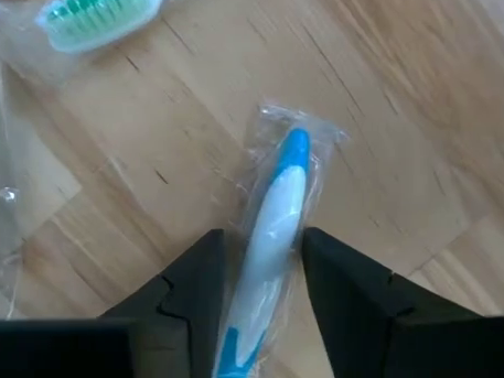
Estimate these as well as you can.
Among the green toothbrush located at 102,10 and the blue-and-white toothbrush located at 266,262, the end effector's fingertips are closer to the blue-and-white toothbrush.
